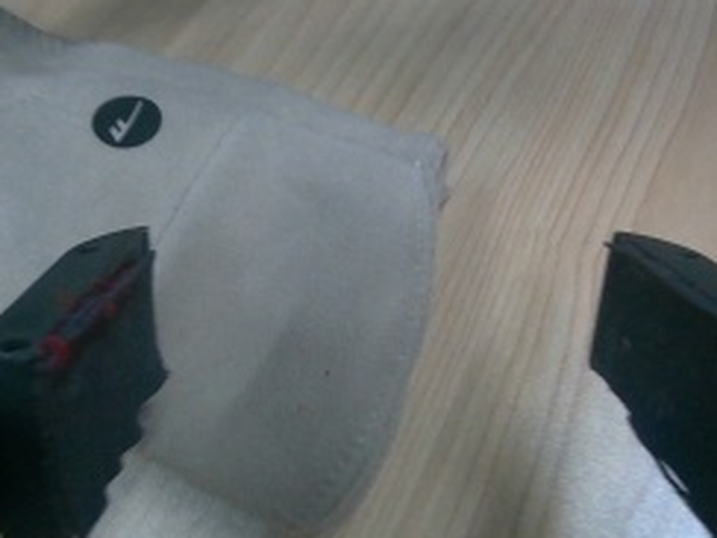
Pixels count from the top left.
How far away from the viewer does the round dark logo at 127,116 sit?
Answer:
In this image, the depth of the round dark logo at 127,116 is roughly 6.7 in.
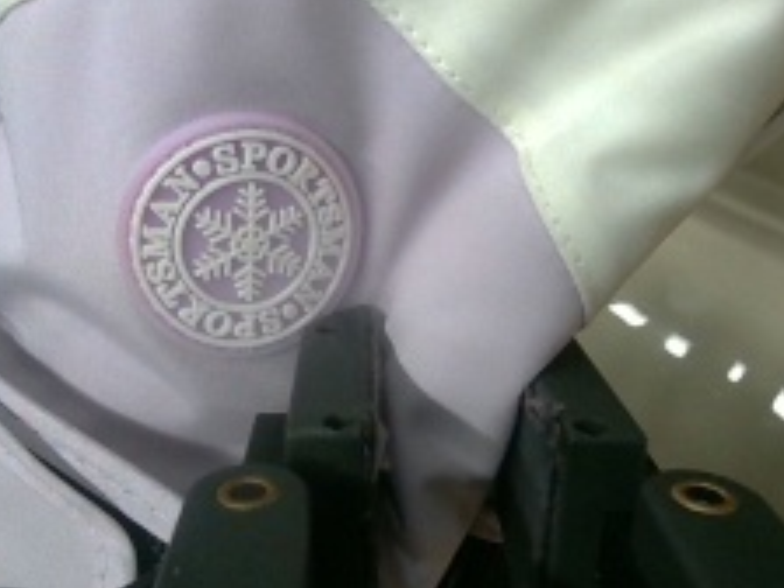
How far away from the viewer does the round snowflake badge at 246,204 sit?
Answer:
In this image, the depth of the round snowflake badge at 246,204 is roughly 3.2 in.
